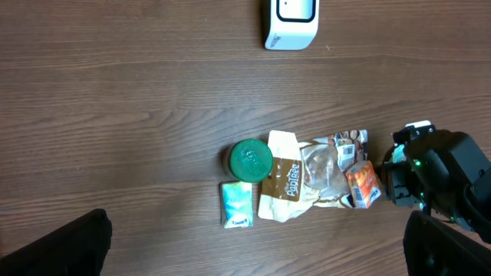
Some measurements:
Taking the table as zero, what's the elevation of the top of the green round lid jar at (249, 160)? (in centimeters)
9

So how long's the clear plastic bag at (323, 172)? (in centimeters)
11

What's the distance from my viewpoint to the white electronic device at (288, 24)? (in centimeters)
43

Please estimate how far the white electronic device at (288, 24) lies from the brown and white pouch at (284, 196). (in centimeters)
29

